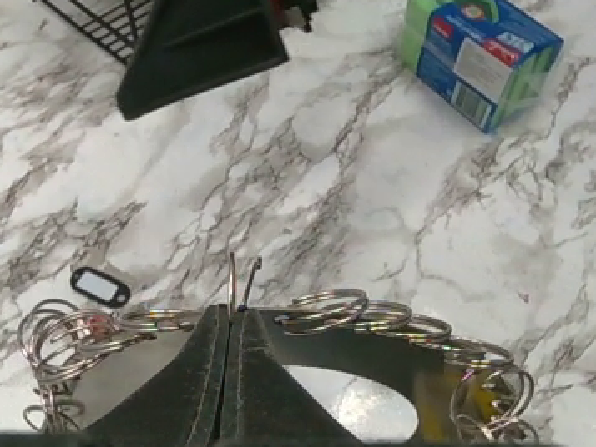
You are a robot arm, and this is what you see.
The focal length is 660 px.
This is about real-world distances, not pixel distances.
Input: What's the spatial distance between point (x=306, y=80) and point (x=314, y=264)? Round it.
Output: 20 centimetres.
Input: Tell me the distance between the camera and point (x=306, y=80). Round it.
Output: 61 centimetres.
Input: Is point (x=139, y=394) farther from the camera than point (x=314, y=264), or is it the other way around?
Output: Point (x=314, y=264).
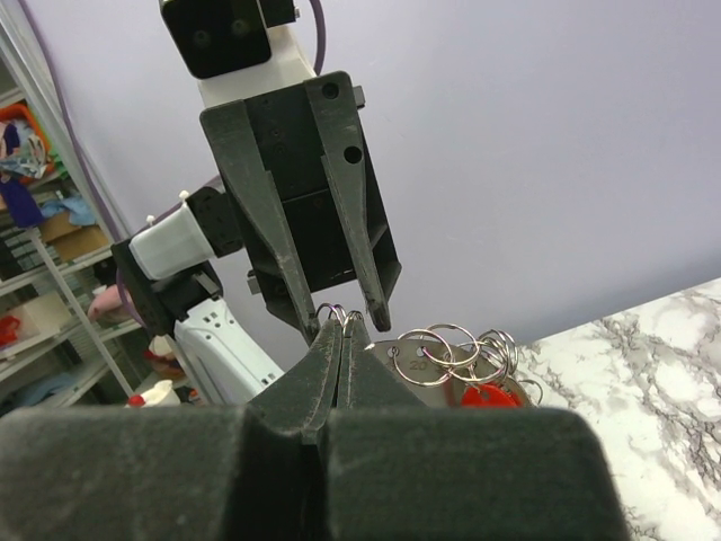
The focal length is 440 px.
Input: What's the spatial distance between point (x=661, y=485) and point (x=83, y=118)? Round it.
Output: 88 centimetres.
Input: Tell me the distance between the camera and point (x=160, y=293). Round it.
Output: 51 centimetres.
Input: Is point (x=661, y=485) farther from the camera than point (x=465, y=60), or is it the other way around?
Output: Point (x=465, y=60).
